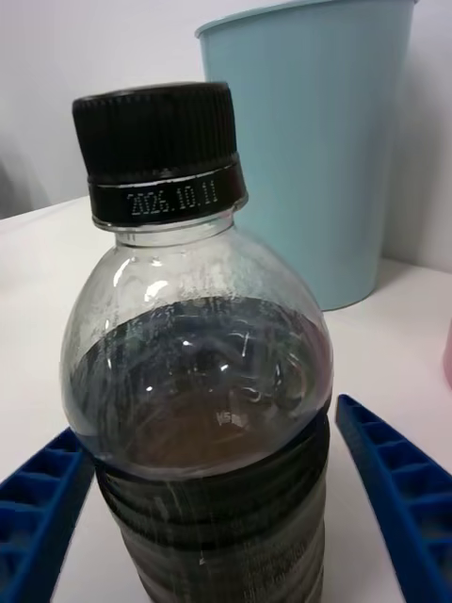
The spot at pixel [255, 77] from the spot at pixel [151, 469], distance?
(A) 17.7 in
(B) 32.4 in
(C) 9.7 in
C
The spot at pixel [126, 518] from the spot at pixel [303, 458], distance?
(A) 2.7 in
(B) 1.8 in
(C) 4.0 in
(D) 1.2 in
B
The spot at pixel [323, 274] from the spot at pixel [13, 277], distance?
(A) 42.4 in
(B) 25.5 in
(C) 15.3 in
C
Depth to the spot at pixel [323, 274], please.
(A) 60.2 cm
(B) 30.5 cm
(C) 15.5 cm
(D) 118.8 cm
B
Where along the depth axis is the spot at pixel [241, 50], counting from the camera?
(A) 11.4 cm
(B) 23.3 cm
B
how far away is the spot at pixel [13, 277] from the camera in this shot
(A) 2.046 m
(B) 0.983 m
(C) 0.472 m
C
